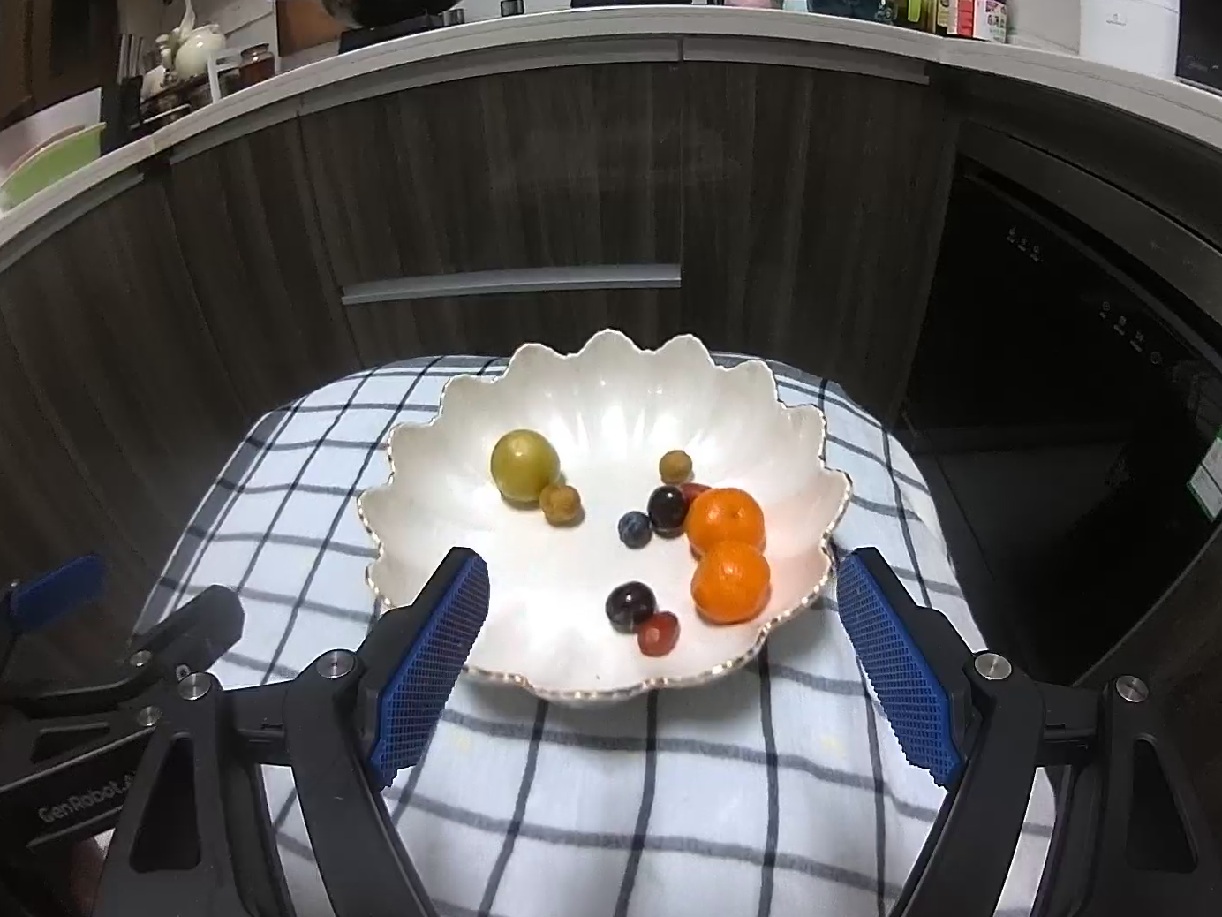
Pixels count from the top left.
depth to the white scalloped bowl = 410 millimeters
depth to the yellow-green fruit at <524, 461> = 343 millimeters
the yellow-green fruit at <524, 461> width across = 46 millimeters
